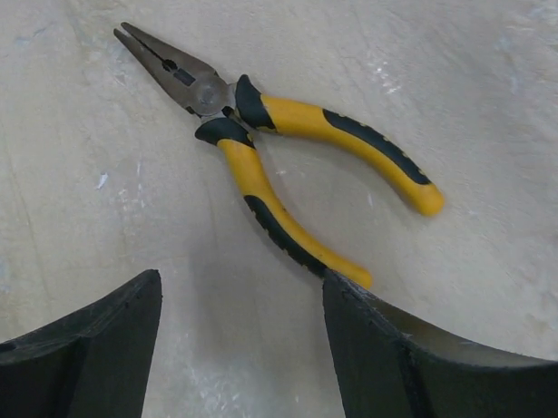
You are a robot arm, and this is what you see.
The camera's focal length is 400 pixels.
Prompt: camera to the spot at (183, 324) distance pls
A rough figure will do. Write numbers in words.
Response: Seventeen centimetres.

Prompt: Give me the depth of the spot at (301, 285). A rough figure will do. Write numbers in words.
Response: Seventeen centimetres.

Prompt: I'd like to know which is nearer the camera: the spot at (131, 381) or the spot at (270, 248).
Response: The spot at (131, 381).

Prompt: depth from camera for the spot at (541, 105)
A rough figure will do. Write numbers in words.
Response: Seventeen centimetres.

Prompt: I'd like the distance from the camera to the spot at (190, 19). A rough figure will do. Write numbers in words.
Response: Eighteen centimetres.

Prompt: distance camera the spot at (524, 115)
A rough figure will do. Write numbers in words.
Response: Seventeen centimetres.

